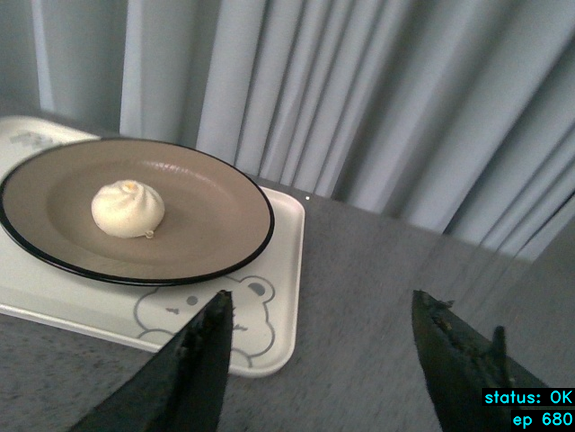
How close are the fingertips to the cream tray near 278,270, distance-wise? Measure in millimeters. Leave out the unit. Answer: 267
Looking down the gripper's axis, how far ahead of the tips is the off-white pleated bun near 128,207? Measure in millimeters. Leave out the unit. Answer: 185
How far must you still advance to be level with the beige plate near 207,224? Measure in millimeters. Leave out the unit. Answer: 240
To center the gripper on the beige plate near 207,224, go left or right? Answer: left
